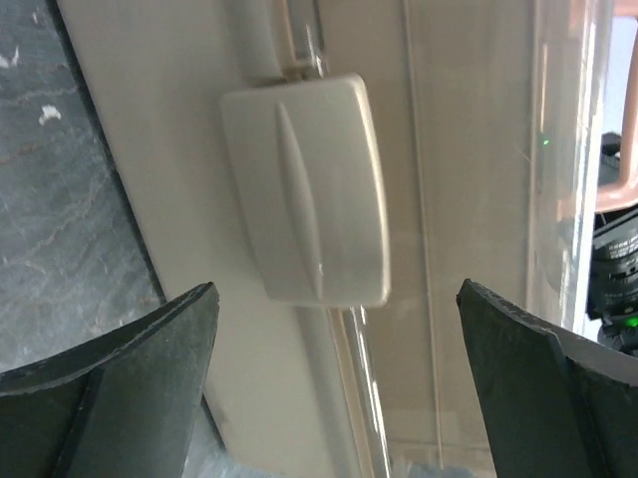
depth reading for the point at column 102, row 52 (cm) = 19
the point at column 595, row 433 vs the point at column 565, row 202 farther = point at column 565, row 202
distance from camera to the point at column 170, row 443 (cm) = 11
front-most of the point at column 209, row 245, the point at column 211, row 340 = point at column 211, row 340
the point at column 472, row 234 z-depth (cm) = 18
